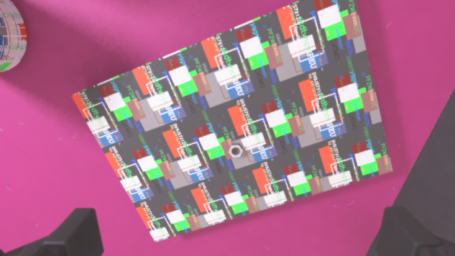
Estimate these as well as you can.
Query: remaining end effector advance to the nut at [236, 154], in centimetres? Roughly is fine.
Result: To be level with the nut at [236, 154], the gripper must still advance 11 centimetres.
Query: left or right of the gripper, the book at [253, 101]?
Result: To reach the book at [253, 101], the hand has to go right.
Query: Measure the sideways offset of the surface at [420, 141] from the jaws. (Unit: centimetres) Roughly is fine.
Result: The lateral move that lines the hand up with the surface at [420, 141] is 16 centimetres right.
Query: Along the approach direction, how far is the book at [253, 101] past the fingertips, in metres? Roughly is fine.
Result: In the pointing direction, the distance still to close between the jaws and the book at [253, 101] is 0.11 metres.
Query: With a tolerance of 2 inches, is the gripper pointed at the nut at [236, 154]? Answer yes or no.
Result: yes
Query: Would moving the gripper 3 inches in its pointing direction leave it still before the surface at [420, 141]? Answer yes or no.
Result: yes
